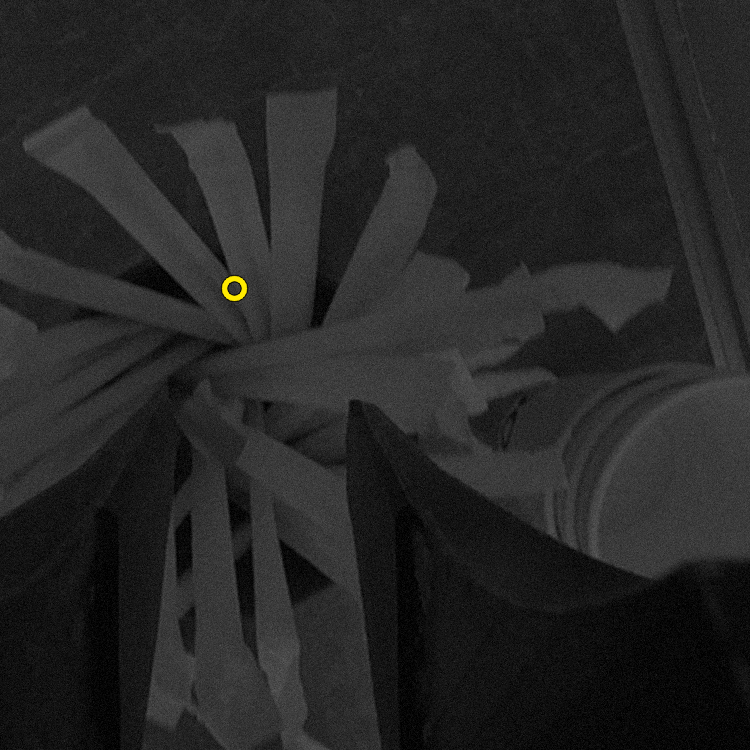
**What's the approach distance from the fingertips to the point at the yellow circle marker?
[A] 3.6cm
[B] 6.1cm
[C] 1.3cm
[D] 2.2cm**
B

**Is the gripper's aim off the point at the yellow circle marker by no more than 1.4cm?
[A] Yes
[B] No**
B

